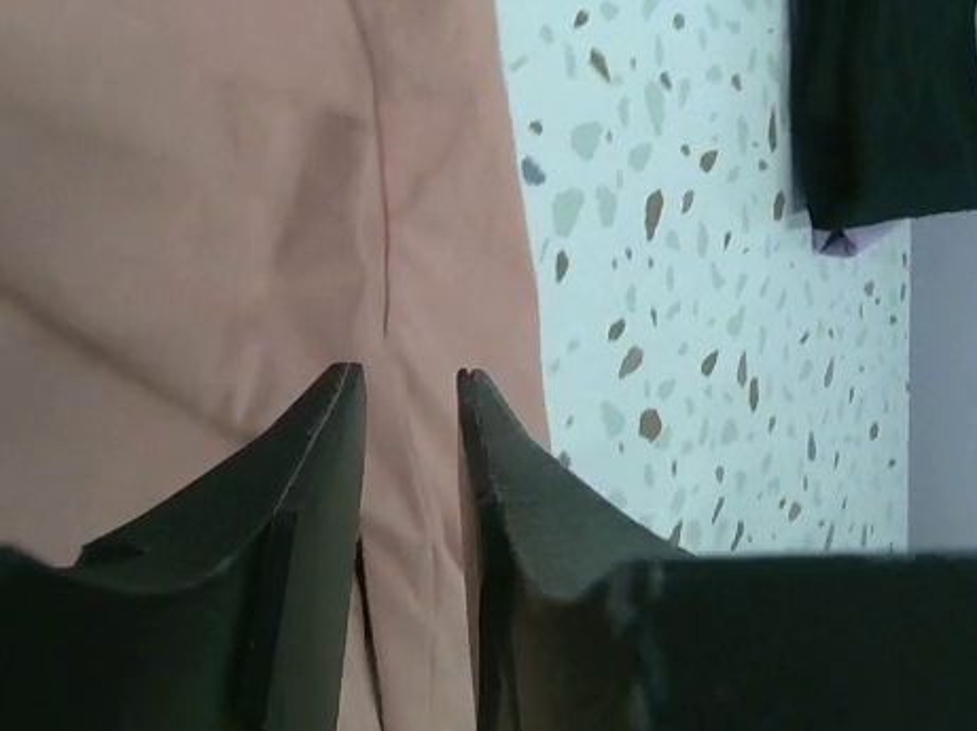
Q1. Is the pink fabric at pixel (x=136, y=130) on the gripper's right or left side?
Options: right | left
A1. left

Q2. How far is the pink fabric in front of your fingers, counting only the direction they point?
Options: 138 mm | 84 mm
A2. 84 mm

